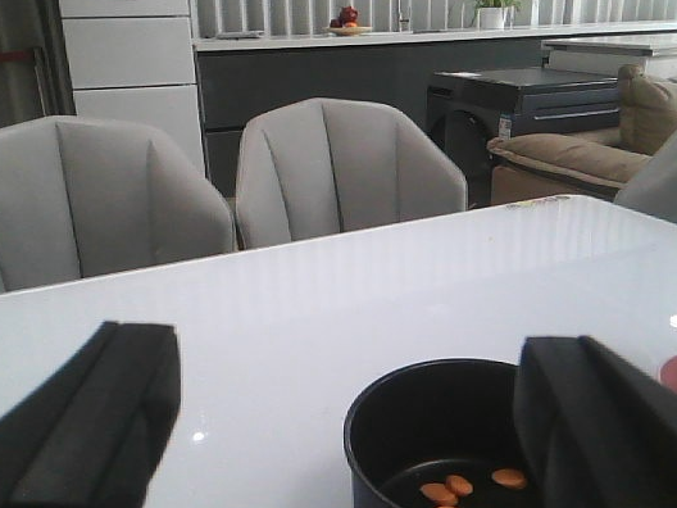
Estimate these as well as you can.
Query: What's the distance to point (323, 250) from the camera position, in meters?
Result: Roughly 0.921m.
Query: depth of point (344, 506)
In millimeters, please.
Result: Approximately 456mm.
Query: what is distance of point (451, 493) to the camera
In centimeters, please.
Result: Estimated at 45.4cm.
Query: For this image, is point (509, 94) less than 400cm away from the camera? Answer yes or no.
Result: yes
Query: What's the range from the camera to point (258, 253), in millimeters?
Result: Approximately 923mm.
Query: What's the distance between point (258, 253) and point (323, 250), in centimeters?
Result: The distance is about 9.6cm.
